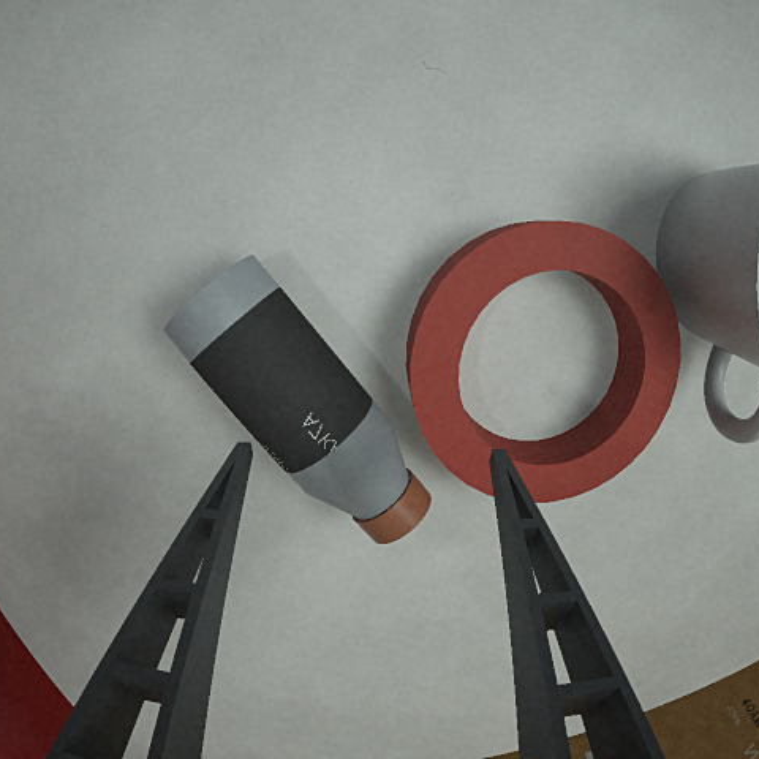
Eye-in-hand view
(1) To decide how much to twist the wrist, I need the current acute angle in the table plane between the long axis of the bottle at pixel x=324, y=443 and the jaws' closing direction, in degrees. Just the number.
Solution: 51
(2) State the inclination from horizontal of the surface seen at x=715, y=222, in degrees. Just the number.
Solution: 89
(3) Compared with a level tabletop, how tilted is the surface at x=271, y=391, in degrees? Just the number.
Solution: 5
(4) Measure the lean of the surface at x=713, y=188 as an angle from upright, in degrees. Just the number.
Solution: 2
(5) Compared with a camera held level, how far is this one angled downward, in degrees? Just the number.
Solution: 73
